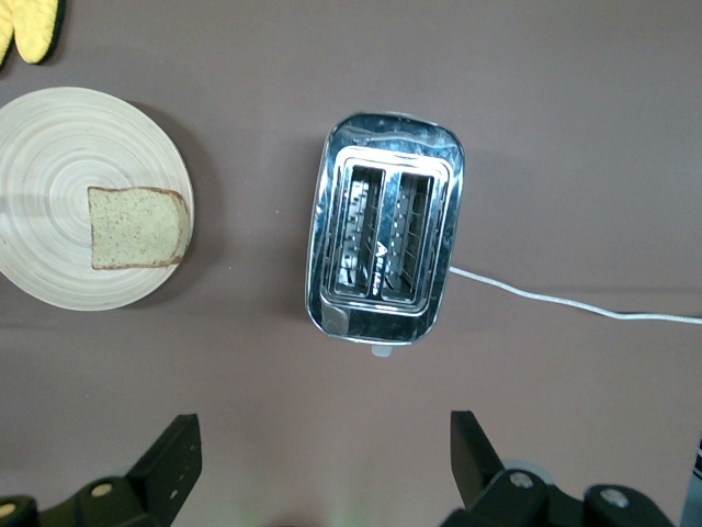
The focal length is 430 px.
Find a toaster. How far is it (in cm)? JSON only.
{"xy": [391, 167], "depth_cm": 44.8}
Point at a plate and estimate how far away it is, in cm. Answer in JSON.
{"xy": [69, 139], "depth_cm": 58.0}
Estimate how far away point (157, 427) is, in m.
0.674
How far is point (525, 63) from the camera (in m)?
0.601
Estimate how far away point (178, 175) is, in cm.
57.8
